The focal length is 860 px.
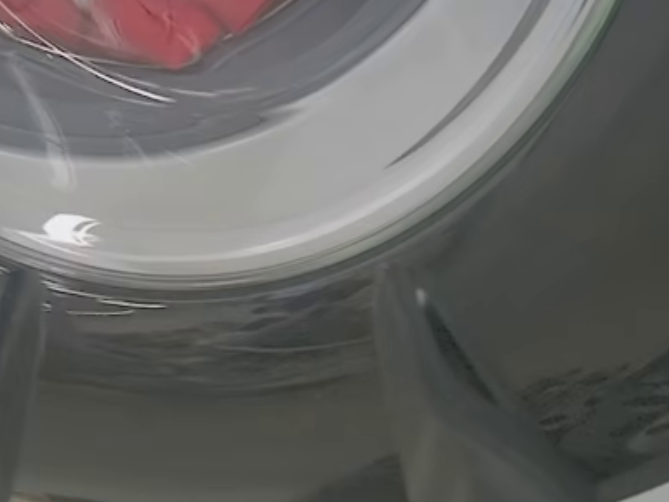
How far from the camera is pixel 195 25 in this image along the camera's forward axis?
40.1cm

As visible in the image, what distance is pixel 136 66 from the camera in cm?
39.7

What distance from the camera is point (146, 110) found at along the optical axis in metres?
0.383

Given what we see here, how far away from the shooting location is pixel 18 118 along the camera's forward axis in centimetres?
36.2

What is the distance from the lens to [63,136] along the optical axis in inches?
14.64
